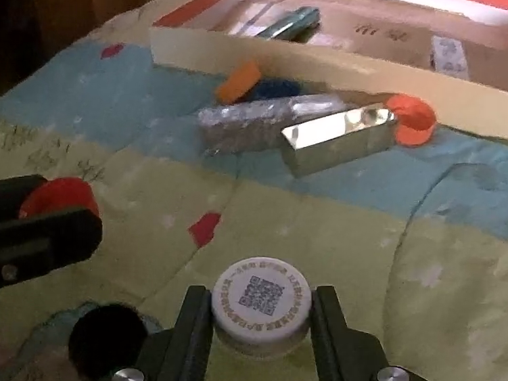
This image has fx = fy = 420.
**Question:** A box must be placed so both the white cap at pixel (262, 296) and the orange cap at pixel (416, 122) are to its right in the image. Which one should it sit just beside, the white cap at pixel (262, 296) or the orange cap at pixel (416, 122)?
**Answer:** The white cap

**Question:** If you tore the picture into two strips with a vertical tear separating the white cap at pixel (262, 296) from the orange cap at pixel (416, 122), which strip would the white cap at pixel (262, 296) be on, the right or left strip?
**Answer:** Left

